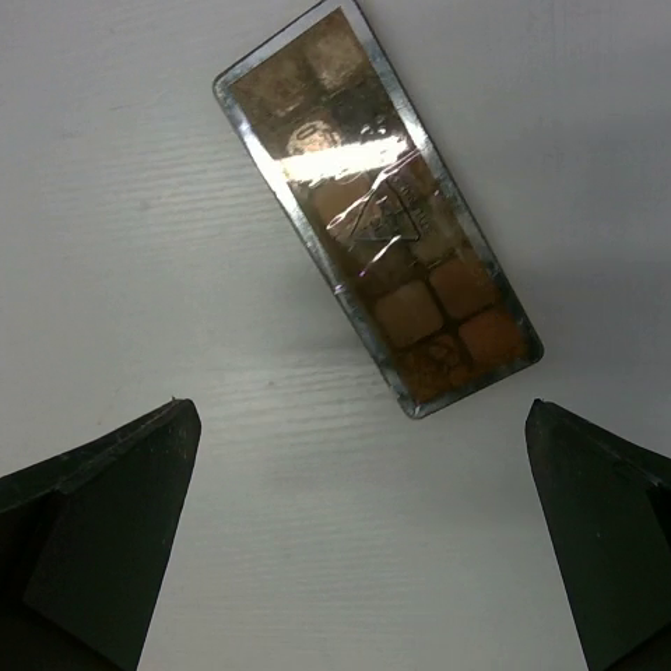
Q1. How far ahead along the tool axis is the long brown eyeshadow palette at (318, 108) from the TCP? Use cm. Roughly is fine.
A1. Approx. 8 cm

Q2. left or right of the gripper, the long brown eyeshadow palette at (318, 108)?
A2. Left

